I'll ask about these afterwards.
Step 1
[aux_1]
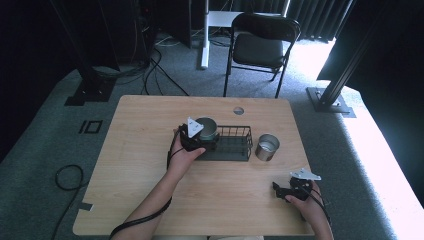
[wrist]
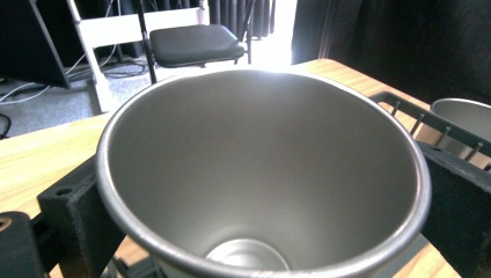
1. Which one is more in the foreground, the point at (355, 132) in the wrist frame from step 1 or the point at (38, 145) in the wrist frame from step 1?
The point at (355, 132) in the wrist frame from step 1
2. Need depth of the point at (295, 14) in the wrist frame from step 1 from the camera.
1.272 metres
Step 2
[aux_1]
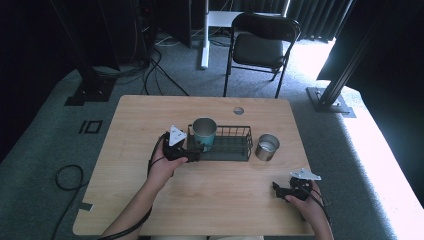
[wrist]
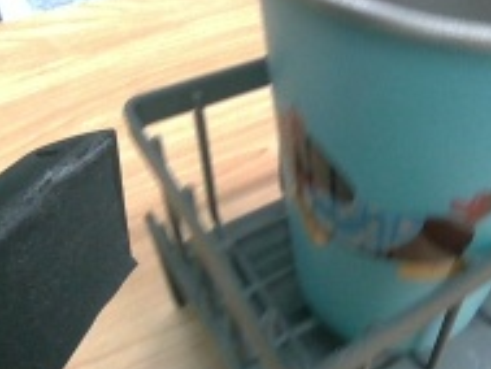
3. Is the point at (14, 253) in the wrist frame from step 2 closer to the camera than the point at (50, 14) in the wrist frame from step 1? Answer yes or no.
Yes
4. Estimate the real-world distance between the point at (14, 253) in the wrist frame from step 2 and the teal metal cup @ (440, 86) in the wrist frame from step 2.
0.061 metres
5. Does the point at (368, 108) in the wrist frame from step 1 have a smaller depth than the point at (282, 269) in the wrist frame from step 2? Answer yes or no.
Yes
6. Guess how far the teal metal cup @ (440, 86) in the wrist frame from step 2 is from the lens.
0.083 metres
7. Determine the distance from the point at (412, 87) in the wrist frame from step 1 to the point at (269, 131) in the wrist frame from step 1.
1.351 metres
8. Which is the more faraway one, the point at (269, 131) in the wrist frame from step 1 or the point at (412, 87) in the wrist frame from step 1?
The point at (412, 87) in the wrist frame from step 1
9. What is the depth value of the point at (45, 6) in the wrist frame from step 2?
1.566 metres
